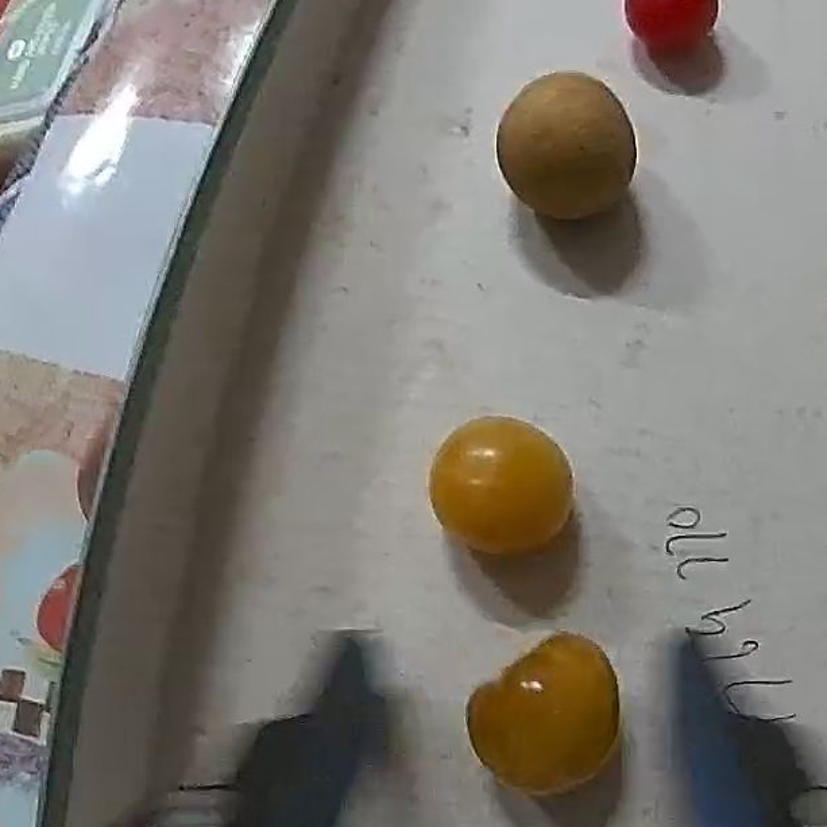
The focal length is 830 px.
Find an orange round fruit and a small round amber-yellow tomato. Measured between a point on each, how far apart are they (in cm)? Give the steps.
Orange round fruit: at (501, 480), depth ≈ 12.0 cm
Small round amber-yellow tomato: at (547, 718), depth ≈ 10.9 cm
Gap in the image plane ≈ 3.3 cm
Depth gap = 12.0 - 10.9 = 1.1 cm
Total distance = √(gap in the image plane² + depth gap²) = √(3.3² + 1.1²) = 3.5 cm
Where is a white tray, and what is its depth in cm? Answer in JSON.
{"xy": [779, 371], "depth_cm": 14.4}
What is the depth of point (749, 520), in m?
0.136
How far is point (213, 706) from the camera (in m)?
0.130
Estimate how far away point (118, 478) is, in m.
0.110
